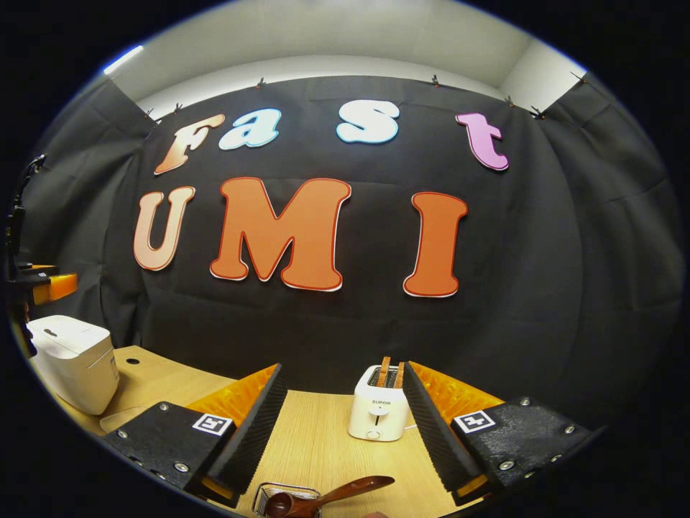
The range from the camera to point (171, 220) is 69.4 cm.
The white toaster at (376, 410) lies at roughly 38.3 cm from the camera.
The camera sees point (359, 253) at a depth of 69.4 cm.
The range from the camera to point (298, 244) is 68.7 cm.
